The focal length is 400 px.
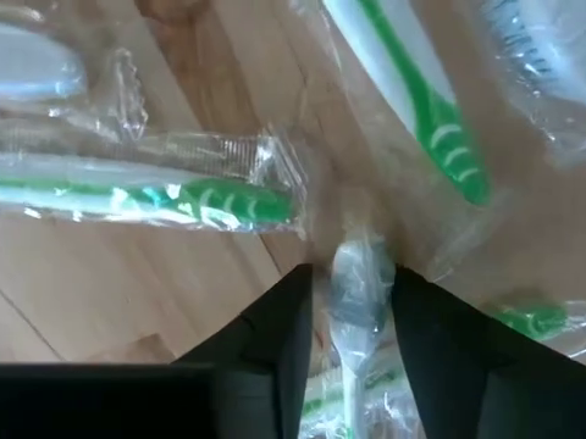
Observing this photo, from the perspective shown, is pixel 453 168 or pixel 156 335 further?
pixel 156 335

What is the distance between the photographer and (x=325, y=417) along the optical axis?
11.0 cm

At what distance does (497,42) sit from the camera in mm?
80

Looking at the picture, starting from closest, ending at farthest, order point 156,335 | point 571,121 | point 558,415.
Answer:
1. point 558,415
2. point 571,121
3. point 156,335

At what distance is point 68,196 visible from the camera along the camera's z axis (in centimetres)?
10.2

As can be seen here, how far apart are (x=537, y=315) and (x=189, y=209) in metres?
0.096

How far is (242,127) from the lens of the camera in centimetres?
9.5

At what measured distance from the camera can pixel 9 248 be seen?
0.115 meters

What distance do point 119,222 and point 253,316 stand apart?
0.053 metres

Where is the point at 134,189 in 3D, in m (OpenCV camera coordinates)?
(-0.038, -0.007, 0.098)

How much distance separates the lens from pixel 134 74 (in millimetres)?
92

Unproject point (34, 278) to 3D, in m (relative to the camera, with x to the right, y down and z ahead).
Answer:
(-0.074, 0.017, 0.118)

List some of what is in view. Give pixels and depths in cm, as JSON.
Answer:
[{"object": "green-and-white handle", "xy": [385, 379], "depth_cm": 10.5}]

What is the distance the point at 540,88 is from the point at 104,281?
0.121 meters

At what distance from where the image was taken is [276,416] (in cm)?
6.0

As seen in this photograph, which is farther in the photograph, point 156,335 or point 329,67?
point 156,335

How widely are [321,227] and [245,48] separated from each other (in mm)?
46

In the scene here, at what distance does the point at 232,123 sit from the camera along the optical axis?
0.310ft
